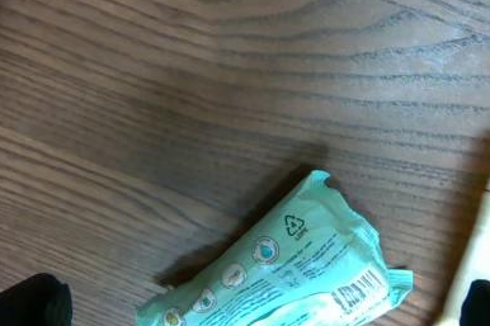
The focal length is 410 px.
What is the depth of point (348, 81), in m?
0.197
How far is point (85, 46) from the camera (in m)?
0.206
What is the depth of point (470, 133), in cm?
19.6
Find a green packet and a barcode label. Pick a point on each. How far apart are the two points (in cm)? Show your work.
Green packet: at (300, 283), depth ≈ 19.3 cm
Barcode label: at (362, 293), depth ≈ 19.7 cm
Offset in the image plane ≈ 3.1 cm
Depth offset = 19.7 - 19.3 = 0.4 cm
Distance = √(offset in the image plane² + depth offset²) = √(3.1² + 0.4²) = 3.1 cm
